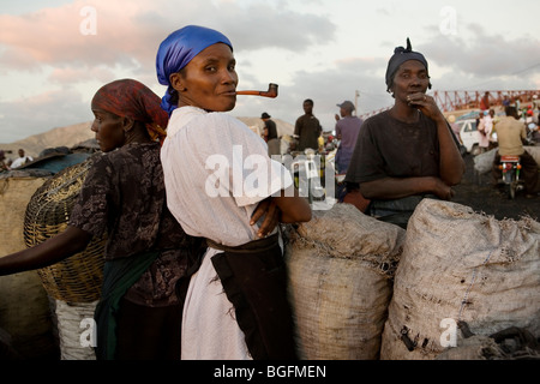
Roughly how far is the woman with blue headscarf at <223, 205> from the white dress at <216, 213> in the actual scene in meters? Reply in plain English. Straight-line distance, the woman with blue headscarf at <223, 205> to the white dress at <216, 213>: 0.03 meters.
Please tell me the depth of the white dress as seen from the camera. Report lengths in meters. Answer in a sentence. The range from the camera to the white dress is 1.96 meters.
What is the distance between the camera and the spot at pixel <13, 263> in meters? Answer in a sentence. Along the camera's viewing axis, the spot at pixel <13, 263> is 2.03 meters out.
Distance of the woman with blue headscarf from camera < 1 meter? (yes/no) no
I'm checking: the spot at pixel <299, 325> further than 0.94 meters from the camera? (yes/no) yes
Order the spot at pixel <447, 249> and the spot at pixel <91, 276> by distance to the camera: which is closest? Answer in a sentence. Of the two, the spot at pixel <447, 249> and the spot at pixel <91, 276>, the one nearest the camera is the spot at pixel <447, 249>.
